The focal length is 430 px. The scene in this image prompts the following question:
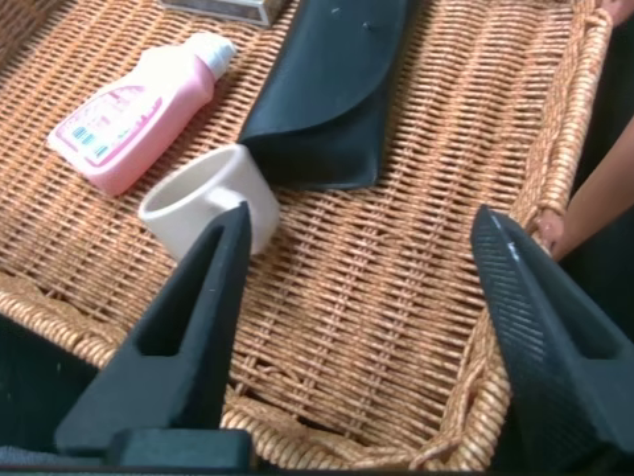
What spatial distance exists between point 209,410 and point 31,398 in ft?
0.630

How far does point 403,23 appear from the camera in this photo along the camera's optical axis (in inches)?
9.22

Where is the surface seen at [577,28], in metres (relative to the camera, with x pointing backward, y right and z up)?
(-0.188, 0.117, 0.094)

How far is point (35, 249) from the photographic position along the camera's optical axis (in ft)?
0.840

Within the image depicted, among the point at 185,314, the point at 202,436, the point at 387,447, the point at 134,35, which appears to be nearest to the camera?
the point at 202,436

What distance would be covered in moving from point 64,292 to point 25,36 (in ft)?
0.753

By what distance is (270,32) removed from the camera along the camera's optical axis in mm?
290

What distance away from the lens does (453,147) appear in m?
0.227

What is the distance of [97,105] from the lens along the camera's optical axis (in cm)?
24.7

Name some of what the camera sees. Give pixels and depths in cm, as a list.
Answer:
- pink bottle [135, 113]: 24.3 cm
- cream cup [206, 198]: 18.4 cm
- black pouch [332, 79]: 21.4 cm

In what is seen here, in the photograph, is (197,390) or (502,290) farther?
(502,290)

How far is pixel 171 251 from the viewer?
204 mm

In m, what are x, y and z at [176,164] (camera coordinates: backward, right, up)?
(-0.261, -0.084, 0.044)

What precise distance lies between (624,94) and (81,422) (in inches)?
11.10

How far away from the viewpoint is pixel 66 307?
0.720 feet

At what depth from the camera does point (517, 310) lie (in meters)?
0.104

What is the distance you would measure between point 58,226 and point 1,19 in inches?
7.25

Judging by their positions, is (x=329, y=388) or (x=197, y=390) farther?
(x=329, y=388)
